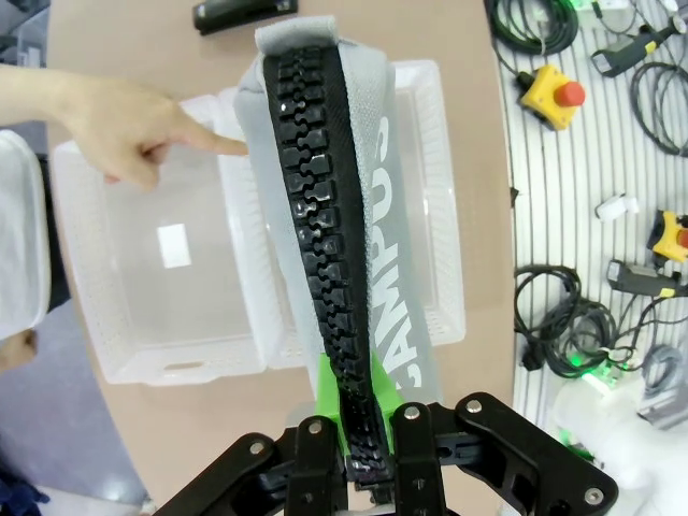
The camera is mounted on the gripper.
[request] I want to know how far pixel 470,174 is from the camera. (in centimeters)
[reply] Its depth is about 43 cm.
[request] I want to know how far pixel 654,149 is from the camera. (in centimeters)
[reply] Its depth is about 54 cm.
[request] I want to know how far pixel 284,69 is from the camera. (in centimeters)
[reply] Its depth is about 11 cm.
